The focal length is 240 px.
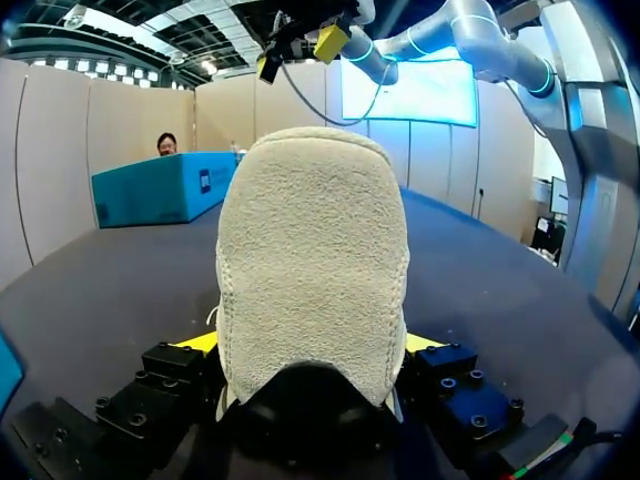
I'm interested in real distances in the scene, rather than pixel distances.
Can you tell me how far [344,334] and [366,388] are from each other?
0.022 m

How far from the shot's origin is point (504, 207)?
79.37 inches

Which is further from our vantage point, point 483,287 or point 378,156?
point 483,287

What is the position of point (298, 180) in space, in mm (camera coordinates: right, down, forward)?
(-6, -19, 71)

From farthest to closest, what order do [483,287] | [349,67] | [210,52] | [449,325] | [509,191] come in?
[210,52] > [509,191] > [349,67] > [483,287] > [449,325]

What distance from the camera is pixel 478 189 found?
2035mm

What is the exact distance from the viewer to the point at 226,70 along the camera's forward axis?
396.1 centimetres

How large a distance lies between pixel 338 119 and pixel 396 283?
231.2cm

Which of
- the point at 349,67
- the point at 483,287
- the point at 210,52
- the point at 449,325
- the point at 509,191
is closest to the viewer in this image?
the point at 449,325

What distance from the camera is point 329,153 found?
72 millimetres

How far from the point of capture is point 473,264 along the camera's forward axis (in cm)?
25.8

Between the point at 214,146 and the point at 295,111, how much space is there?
3.395 ft

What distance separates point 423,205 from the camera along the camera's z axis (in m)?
0.577

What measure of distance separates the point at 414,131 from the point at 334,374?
2346mm

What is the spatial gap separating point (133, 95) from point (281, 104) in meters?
1.625

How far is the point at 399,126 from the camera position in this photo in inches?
77.46

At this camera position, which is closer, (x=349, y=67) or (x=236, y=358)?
(x=236, y=358)

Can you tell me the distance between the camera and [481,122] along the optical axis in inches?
71.27

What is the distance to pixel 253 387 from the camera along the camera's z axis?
64 millimetres

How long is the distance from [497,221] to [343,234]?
284.2cm

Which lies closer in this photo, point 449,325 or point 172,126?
point 449,325

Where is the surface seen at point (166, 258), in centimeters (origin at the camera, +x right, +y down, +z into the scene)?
(-20.3, 2.5, 26.4)

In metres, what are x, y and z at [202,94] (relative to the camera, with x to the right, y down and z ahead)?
(-1.393, -1.763, 2.168)
